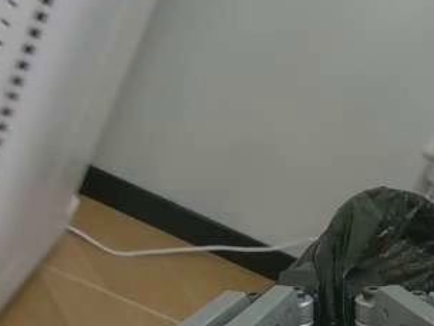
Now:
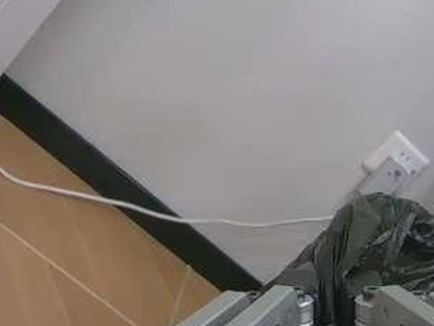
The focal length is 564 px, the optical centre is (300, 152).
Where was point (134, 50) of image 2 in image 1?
[187, 107]
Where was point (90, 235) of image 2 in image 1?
[195, 284]
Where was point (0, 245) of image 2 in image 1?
[124, 315]
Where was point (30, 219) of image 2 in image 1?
[141, 285]
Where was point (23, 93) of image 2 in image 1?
[102, 172]
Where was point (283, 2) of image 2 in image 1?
[309, 25]
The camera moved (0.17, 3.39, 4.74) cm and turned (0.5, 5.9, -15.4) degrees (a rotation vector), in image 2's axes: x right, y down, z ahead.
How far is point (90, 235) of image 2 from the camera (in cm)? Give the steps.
In image 1: (195, 284)
Lens distortion: small
Corrected for the turn = (195, 284) rotated by (-0.5, -5.9, 15.4) degrees = (101, 251)
Shift in y = 251 − 235 = 16 px
Pixels from centre = 251 − 152 = 99 px
Depth = (focal length × move down − pixels from centre × move ahead) / shift = (564 × 3.39 − 99 × 4.74) / 16 = (1911.96 − 469.26) / 16 = 1442.7 / 16 = 90.2 cm
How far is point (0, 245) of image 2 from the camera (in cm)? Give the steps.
In image 1: (124, 315)
Lens distortion: small
Corrected for the turn = (124, 315) rotated by (-0.5, -5.9, 15.4) degrees = (18, 264)
Shift in y = 264 − 245 = 19 px
Pixels from centre = 264 − 152 = 112 px
Depth = (focal length × move down − pixels from centre × move ahead) / shift = (564 × 3.39 − 112 × 4.74) / 19 = (1911.96 − 530.88) / 19 = 1381.08 / 19 = 72.7 cm
